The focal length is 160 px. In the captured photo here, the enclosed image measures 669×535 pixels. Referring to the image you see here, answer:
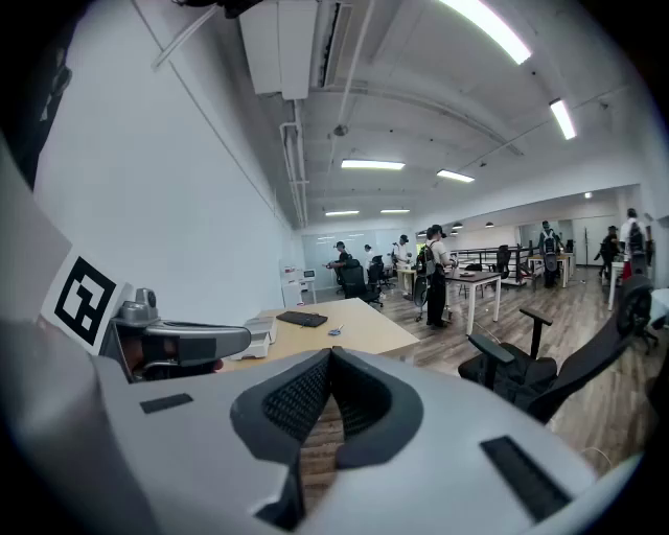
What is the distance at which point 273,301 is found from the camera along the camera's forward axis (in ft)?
6.49

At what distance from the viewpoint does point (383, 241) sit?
550.6 centimetres

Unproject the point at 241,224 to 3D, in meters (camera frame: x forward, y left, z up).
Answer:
(1.243, 0.810, 0.414)

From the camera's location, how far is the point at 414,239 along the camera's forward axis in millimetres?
5430

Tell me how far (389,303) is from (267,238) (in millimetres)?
2948

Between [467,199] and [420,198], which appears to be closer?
[467,199]

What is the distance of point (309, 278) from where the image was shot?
12.559 ft

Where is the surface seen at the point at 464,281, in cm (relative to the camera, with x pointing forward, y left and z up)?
(165.8, -162.8, -12.8)

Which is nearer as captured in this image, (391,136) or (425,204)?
(391,136)

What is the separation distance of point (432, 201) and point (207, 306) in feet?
21.57

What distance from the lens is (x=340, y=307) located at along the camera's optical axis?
1.34 metres

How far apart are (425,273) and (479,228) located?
450.6cm

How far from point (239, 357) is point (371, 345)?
61.8 cm

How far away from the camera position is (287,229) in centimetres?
428.3

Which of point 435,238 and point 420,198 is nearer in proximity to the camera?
point 435,238

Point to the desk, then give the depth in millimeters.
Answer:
(345, 329), 901 millimeters

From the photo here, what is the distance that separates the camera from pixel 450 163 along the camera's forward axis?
10.453 ft

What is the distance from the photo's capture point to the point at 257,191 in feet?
5.61
